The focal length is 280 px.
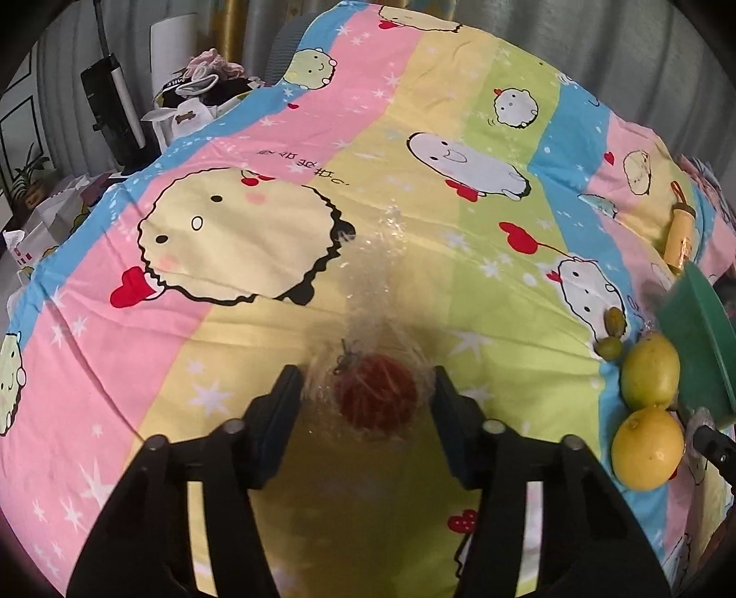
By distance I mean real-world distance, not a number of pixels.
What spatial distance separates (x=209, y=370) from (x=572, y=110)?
575mm

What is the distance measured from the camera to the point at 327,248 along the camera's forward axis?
0.551ft

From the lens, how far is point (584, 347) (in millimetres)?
157

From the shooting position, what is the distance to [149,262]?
13.6cm

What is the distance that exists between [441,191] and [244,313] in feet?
0.644

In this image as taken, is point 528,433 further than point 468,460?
Yes

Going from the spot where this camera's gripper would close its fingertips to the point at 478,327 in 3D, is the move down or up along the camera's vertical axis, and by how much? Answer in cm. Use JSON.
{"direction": "up", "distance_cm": 1.9}

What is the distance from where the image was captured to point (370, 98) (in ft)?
1.163

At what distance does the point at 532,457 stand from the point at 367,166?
252 millimetres

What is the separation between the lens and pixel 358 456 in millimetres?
105

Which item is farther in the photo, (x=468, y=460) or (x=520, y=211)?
(x=520, y=211)

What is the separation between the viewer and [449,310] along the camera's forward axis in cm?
15.7

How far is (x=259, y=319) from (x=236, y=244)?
5.4 centimetres

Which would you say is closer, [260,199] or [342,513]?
[342,513]

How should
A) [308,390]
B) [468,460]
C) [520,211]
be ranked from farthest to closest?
[520,211]
[308,390]
[468,460]

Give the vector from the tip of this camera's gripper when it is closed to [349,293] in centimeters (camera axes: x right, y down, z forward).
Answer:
(-1.0, -3.9, 2.1)

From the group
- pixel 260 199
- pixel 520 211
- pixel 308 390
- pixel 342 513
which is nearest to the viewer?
pixel 342 513

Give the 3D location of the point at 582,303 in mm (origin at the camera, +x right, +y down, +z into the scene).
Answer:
(177, 2, 186)

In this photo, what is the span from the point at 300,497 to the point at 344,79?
19.60 inches

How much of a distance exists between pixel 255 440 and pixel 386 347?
0.074 meters

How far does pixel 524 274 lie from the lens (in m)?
0.190

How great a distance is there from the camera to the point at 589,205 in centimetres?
34.6

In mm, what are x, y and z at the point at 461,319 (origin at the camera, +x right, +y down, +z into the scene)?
(52, 11, 154)

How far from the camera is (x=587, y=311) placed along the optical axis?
0.594 feet

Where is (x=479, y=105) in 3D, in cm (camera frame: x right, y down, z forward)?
(17.2, -30.6, 33.8)

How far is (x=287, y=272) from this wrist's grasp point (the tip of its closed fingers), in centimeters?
7.1

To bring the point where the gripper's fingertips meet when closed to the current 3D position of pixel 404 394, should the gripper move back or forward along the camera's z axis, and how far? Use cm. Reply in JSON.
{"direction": "back", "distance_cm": 2.6}
